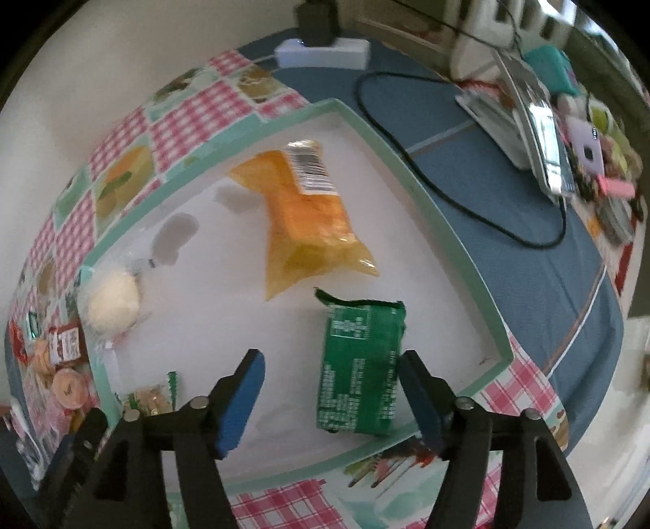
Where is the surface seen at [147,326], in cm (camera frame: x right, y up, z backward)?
(-14.7, -3.3, -16.2)

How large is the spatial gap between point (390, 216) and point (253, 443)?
0.179m

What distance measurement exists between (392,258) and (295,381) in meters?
0.098

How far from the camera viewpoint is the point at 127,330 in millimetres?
159

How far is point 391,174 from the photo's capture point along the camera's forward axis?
0.160 metres

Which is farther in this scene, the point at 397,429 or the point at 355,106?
the point at 355,106

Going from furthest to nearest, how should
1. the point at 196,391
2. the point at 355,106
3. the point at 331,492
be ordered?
the point at 355,106 > the point at 196,391 > the point at 331,492

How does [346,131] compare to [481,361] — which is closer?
[481,361]

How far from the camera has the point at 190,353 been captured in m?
0.154

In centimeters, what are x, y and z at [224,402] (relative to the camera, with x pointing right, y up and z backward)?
(-3.5, -3.9, -7.2)

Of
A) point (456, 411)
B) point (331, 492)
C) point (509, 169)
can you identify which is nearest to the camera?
point (456, 411)

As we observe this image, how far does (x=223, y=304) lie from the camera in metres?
0.160

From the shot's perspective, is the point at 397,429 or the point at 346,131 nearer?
the point at 397,429

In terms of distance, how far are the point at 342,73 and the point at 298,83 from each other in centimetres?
5.4

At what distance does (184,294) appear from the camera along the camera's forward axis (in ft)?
0.539

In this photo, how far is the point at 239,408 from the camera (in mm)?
79

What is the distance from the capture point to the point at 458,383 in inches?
5.25

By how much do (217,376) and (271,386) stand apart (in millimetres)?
39

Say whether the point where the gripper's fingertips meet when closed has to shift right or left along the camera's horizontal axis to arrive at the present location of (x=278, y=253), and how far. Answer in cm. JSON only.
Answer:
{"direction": "left", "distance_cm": 2.8}

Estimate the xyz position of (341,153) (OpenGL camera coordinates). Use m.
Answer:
(0.009, 0.104, -0.176)

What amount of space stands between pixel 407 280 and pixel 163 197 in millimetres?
202

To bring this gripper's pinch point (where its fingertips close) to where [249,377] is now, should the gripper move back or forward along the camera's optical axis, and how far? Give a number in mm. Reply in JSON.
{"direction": "back", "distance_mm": 38}

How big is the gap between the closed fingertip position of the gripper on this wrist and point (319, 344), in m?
0.021

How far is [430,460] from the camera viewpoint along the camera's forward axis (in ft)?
0.396

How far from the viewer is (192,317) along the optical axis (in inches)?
6.29

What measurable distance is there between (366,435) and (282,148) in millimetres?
180

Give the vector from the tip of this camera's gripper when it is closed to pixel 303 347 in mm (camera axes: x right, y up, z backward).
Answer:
(-17, 0, -20)
